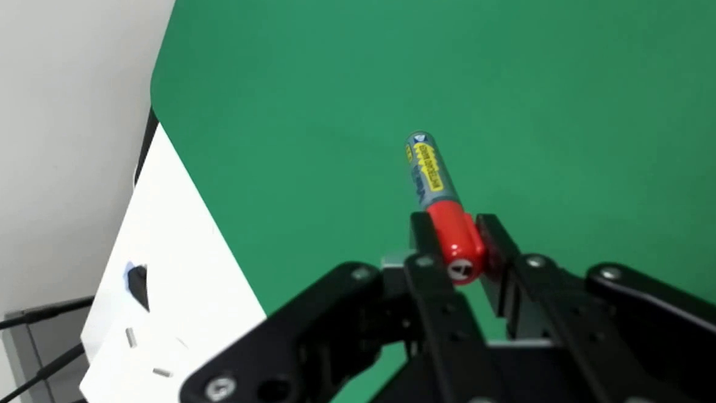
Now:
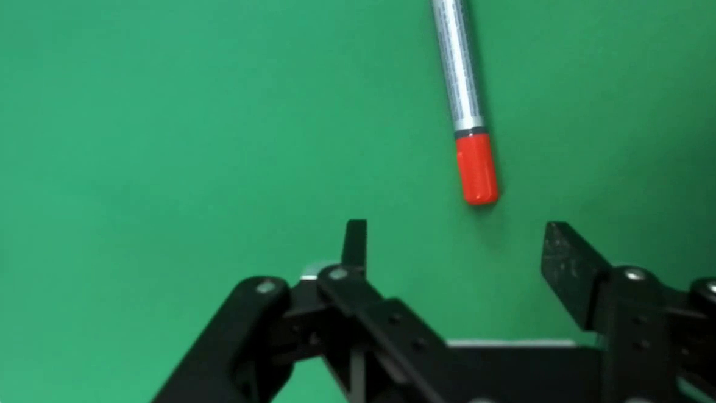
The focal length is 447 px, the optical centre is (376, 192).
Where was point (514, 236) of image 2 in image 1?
[599, 122]
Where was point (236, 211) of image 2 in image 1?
[397, 114]
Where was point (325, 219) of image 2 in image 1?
[461, 116]
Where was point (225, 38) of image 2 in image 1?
out of view
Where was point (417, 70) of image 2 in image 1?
[535, 4]
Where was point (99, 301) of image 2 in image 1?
[299, 181]
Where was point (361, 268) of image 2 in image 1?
on the gripper
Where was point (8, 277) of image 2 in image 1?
[237, 168]
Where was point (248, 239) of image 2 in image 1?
[406, 134]
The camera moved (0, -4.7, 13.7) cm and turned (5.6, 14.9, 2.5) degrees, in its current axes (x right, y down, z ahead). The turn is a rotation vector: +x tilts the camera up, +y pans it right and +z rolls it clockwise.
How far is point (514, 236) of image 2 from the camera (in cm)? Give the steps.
In image 1: (599, 122)
Lens distortion: small
With the camera's turn undone = (599, 122) rotated by (-5.6, -14.9, -2.5) degrees = (464, 164)
Shift in y = 164 - 236 = -72 px
Pixels from centre = 164 - 192 = -28 px
Depth = (focal length * move down - pixels from centre * move ahead) / shift = (447 * (-4.7) - (-28) * 13.7) / (-72) = (-2100.9 - (-383.6)) / (-72) = -1717.3 / (-72) = 23.9 cm
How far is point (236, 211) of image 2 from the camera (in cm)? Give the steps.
In image 1: (397, 114)
Lens distortion: small
With the camera's turn undone = (397, 114) rotated by (-5.6, -14.9, -2.5) degrees = (277, 159)
Shift in y = 159 - 211 = -52 px
Pixels from centre = 159 - 192 = -33 px
Depth = (focal length * move down - pixels from centre * move ahead) / shift = (447 * (-4.7) - (-33) * 13.7) / (-52) = (-2100.9 - (-452.1)) / (-52) = -1648.8 / (-52) = 31.7 cm
